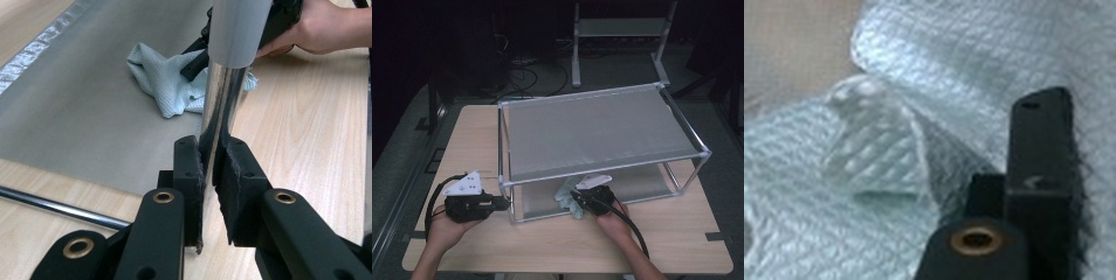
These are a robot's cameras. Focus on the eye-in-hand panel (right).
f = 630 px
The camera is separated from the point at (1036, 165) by 7.2 centimeters.
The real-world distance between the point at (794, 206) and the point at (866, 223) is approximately 1.1 centimeters.
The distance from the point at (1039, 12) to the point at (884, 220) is 3.8 centimeters.
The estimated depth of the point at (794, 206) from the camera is 9.6 centimeters.
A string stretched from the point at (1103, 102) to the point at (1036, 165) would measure 1.5 centimeters.
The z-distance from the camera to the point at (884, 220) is 9.4 centimeters.
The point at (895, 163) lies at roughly 9.5 centimeters from the camera.
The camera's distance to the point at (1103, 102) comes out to 7.9 centimeters.
